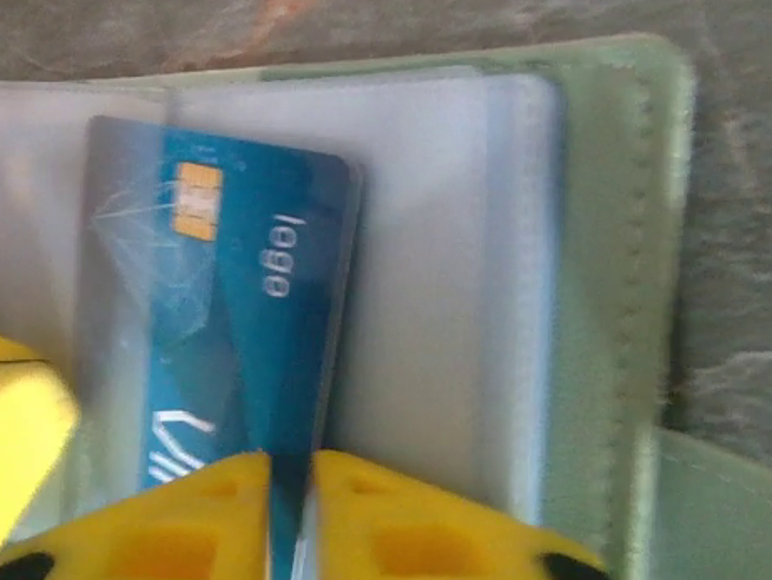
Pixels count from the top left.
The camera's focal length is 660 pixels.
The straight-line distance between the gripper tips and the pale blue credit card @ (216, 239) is 1.5 in.
